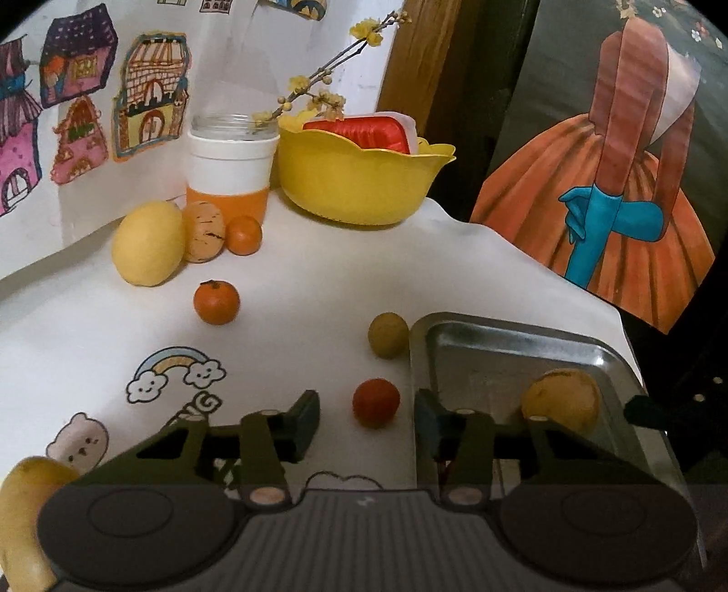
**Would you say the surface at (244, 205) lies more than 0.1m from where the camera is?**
Yes

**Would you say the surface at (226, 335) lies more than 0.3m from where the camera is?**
No

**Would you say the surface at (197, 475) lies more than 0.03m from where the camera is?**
Yes

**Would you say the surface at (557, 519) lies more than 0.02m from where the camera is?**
Yes

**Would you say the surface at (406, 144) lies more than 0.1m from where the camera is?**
Yes

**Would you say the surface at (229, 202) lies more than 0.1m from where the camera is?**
Yes

